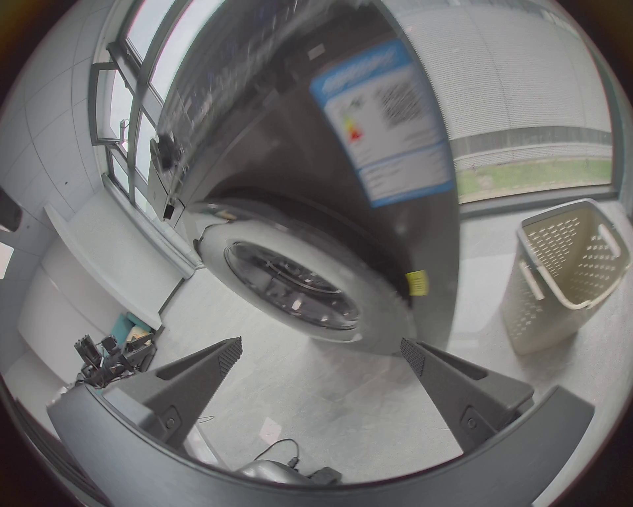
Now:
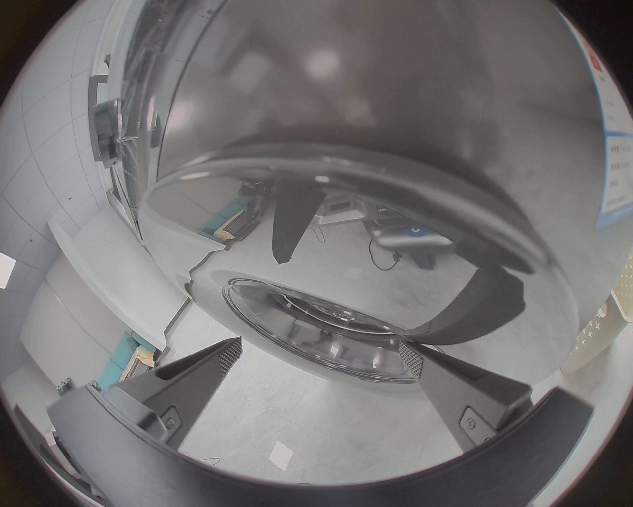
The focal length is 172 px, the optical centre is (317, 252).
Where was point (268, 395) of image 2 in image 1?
[256, 358]
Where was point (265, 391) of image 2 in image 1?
[254, 355]
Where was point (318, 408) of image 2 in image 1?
[298, 366]
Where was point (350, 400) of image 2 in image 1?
[324, 359]
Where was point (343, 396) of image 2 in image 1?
[319, 355]
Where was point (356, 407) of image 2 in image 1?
[329, 365]
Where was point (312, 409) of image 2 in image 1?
[293, 367]
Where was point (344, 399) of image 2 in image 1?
[320, 358]
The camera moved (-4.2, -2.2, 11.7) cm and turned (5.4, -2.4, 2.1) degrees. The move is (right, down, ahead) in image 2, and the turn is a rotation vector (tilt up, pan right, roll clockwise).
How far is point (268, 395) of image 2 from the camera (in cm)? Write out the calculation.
Same point in image 1: (256, 358)
Lens distortion: too large to triangulate
Depth by eye ~ 66.6 cm
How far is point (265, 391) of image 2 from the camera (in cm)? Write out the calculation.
Same point in image 1: (254, 355)
Lens distortion: too large to triangulate
Depth by eye ~ 67.7 cm
